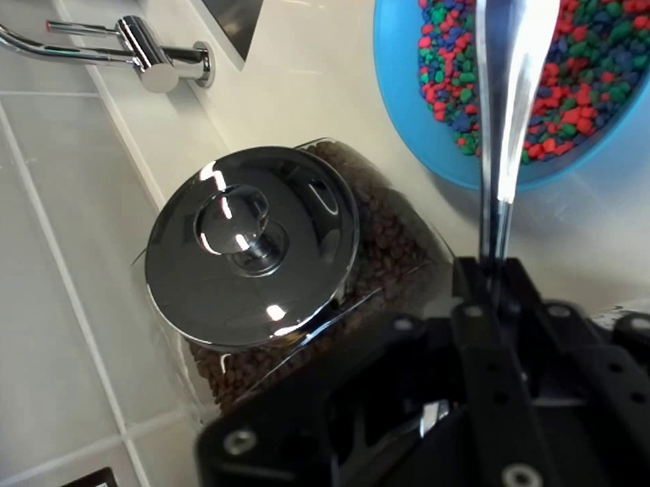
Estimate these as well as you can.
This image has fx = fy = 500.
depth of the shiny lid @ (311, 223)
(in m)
It's 0.290 m away.
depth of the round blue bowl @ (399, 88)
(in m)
It's 0.317 m away.
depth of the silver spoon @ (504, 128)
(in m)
It's 0.135 m away.
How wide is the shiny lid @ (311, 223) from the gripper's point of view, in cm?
I'd say 12.7 cm.
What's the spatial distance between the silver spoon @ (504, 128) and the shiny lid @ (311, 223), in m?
About 0.176 m apart.
